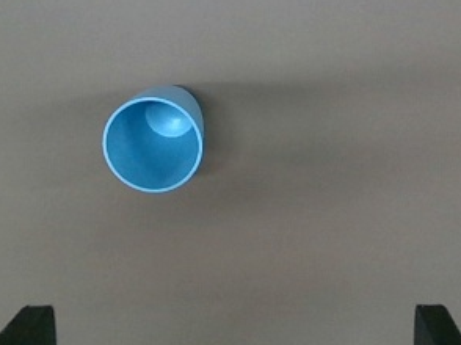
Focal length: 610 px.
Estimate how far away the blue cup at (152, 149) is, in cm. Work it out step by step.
Actual size ~ 8.8 cm
Edges: (152, 88), (152, 192)
Apparent size = 192 - 88 = 104 px
Depth = focal length * actual size / apparent size = 610 * 8.8 / 104 = 51.6 cm
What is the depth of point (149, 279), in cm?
61.7
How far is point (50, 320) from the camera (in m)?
0.15
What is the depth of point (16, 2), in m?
0.54
